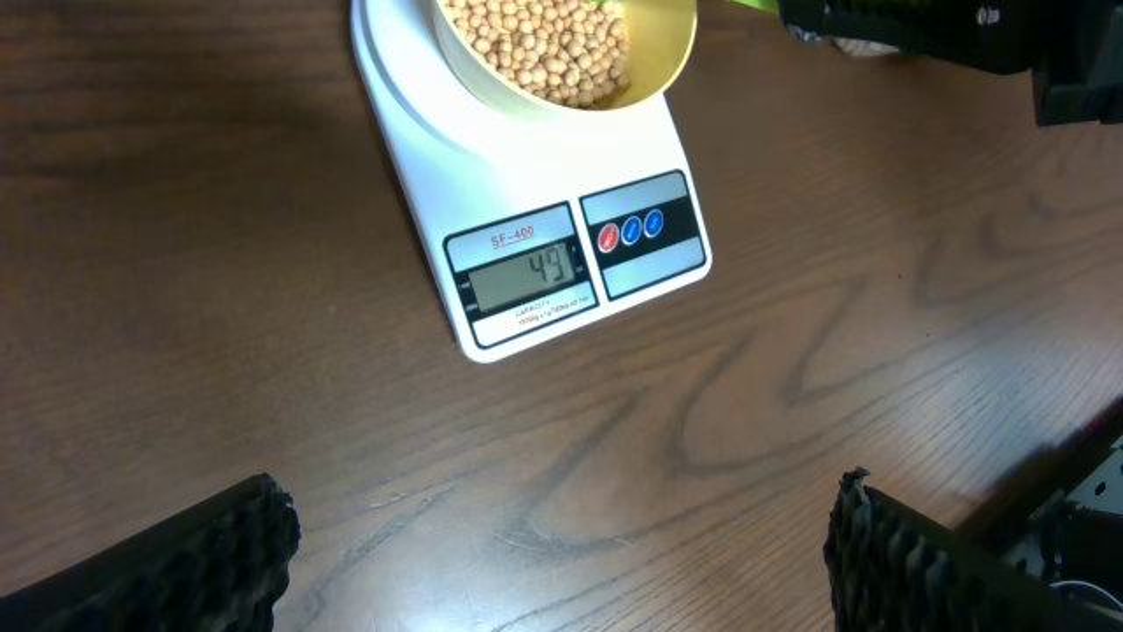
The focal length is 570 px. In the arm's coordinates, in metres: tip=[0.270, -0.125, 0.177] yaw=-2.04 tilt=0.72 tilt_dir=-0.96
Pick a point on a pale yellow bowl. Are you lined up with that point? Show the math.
Pale yellow bowl: at (657, 55)
Where the gripper would land if lowered vertically: (409, 446)
Error right in the picture ≈ 0.091 m
Error up in the picture ≈ 0.179 m
Picture right, in the arm's axes = (cos(yaw), sin(yaw)) = (cos(-2.04), sin(-2.04)) = (-0.452, -0.892)
Picture up, in the arm's axes = (-sin(yaw), cos(yaw)) = (0.892, -0.452)
Move = error right × picture right + error up × picture up = 0.091 × (-0.452, -0.892) + 0.179 × (0.892, -0.452) = (0.119, -0.162) m
Target = tip + move = (0.270, -0.125) + (0.119, -0.162) = (0.389, -0.287) m
Length of the move = √(0.119² + (-0.162)²) = 0.201 m
Lined up (within 0.02 m)? 0.201 ≥ 0.02, so no
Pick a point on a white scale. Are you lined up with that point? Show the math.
White scale: at (555, 204)
Where the gripper would land if lowered vertically: (409, 446)
Error right in the picture ≈ 0.062 m
Error up in the picture ≈ 0.119 m
Picture right, in the arm's axes = (cos(yaw), sin(yaw)) = (cos(-2.04), sin(-2.04)) = (-0.452, -0.892)
Picture up, in the arm's axes = (-sin(yaw), cos(yaw)) = (0.892, -0.452)
Move = error right × picture right + error up × picture up = 0.062 × (-0.452, -0.892) + 0.119 × (0.892, -0.452) = (0.078, -0.109) m
Target = tip + move = (0.270, -0.125) + (0.078, -0.109) = (0.348, -0.234) m
Length of the move = √(0.078² + (-0.109)²) = 0.134 m
Lined up (within 0.02 m)? 0.134 ≥ 0.02, so no
